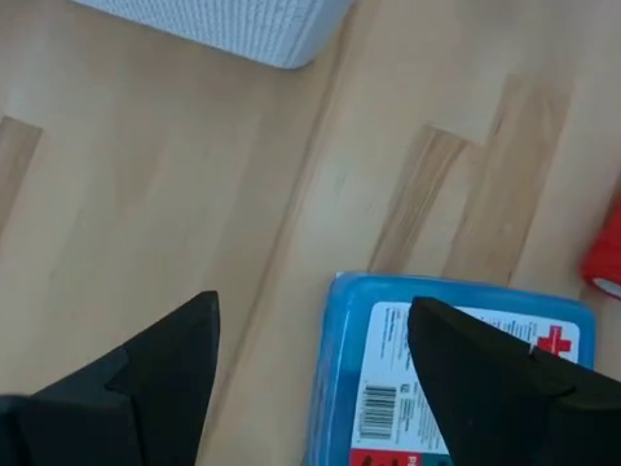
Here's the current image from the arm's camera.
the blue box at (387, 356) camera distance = 0.202 meters
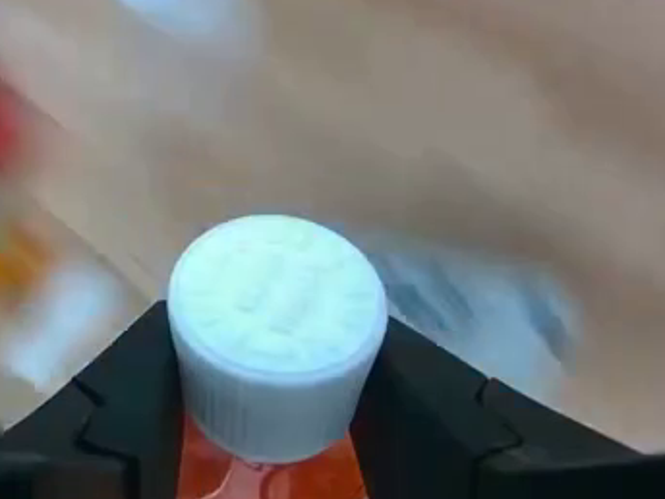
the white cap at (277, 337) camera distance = 0.082 meters
